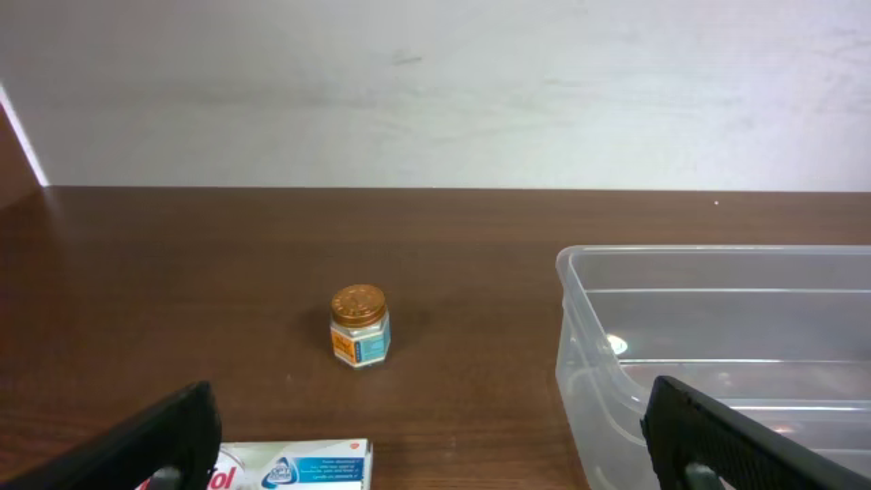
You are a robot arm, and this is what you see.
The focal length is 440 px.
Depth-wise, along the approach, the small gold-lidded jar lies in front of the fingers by 192 mm.
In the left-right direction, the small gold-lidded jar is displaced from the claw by 55 mm to the left.
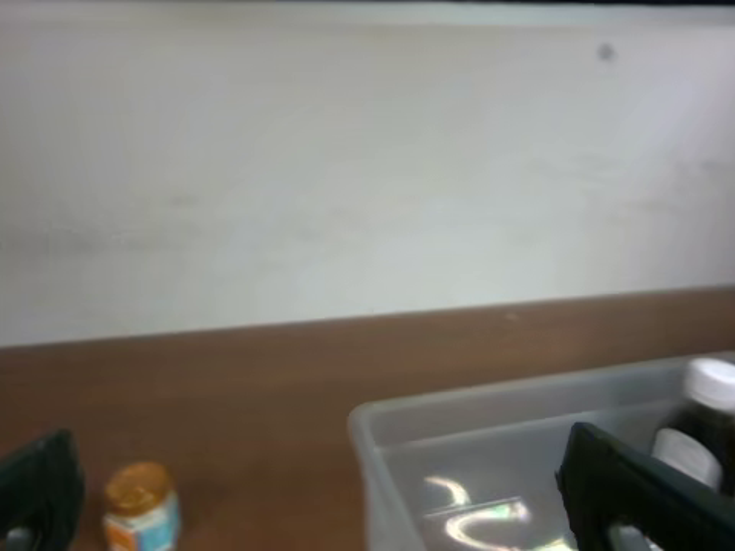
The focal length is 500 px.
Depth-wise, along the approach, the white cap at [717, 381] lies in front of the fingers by 183 mm.
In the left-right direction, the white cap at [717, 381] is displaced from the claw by 250 mm to the right.
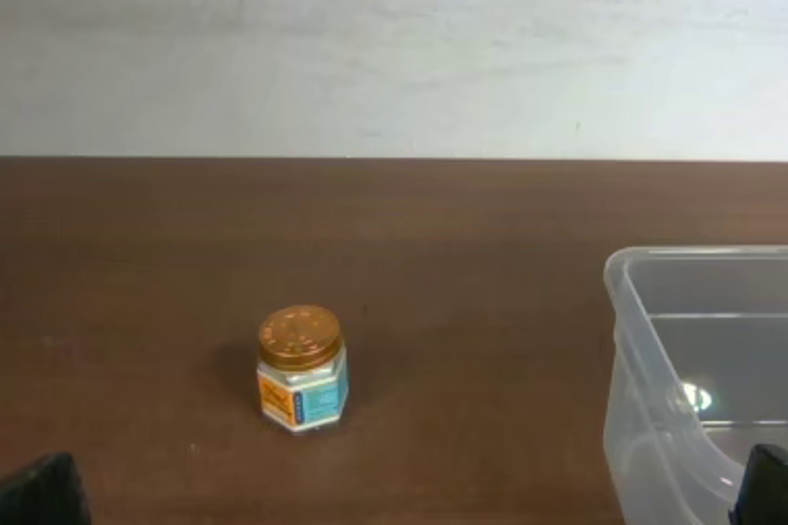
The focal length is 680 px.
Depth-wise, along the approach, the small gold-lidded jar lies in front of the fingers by 193 mm.
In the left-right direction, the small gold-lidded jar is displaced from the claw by 55 mm to the left.
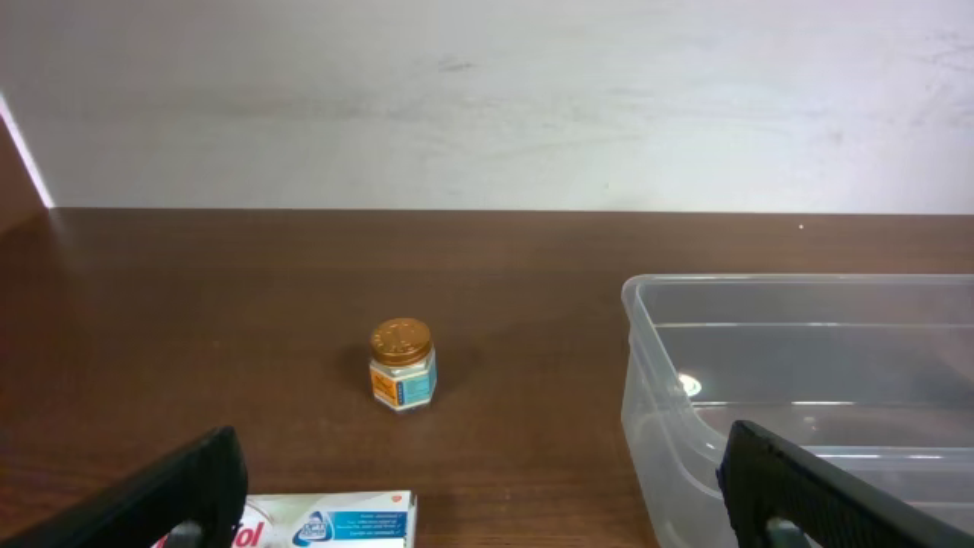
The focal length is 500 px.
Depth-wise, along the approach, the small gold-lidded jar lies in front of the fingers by 194 mm.
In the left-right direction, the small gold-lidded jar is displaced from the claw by 55 mm to the left.
